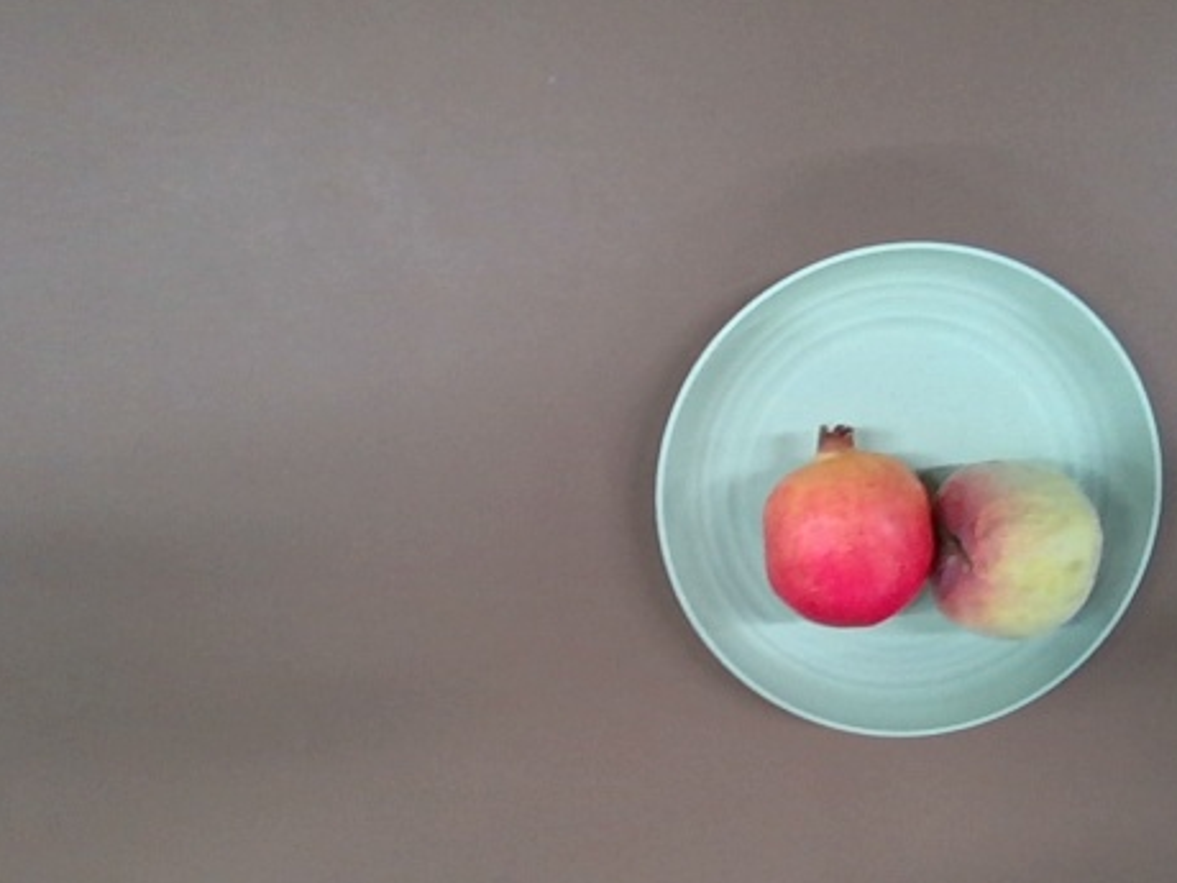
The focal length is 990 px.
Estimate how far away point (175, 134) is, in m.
0.448
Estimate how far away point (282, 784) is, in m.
0.524
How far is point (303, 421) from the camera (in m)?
0.477
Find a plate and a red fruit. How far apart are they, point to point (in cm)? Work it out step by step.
Plate: at (953, 351), depth ≈ 45.0 cm
Red fruit: at (843, 518), depth ≈ 40.5 cm
Difference in the image plane ≈ 9.5 cm
Depth difference = 45.0 - 40.5 = 4.5 cm
Total distance = √(difference in the image plane² + depth difference²) = √(9.5² + 4.5²) = 10.5 cm
